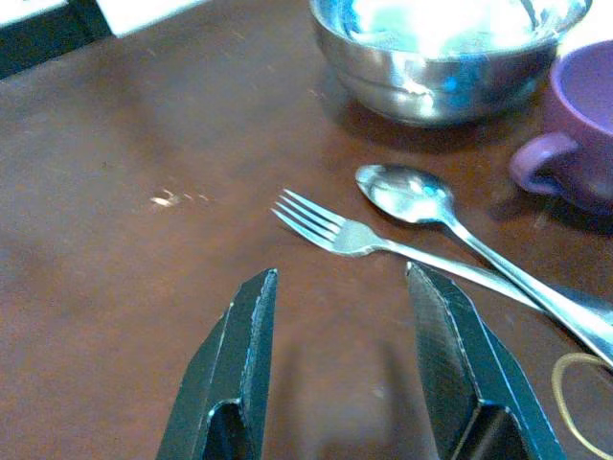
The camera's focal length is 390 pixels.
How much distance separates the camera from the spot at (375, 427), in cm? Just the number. 17
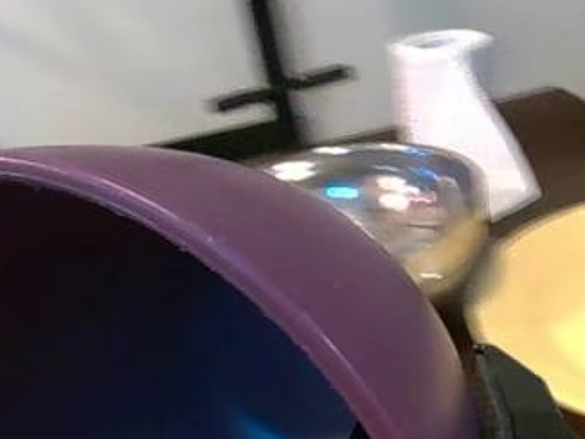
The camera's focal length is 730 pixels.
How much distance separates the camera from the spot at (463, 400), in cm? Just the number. 8
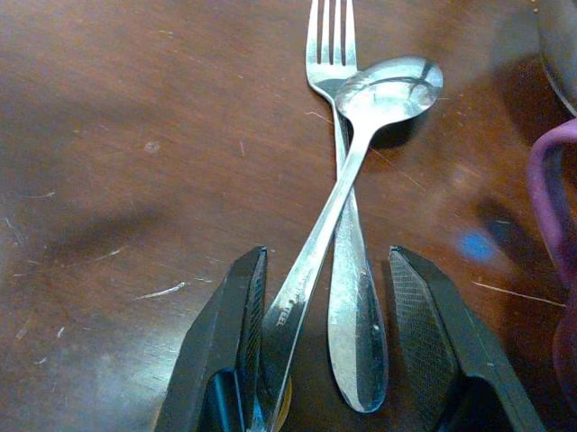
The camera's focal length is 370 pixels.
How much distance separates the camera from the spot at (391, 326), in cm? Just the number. 9
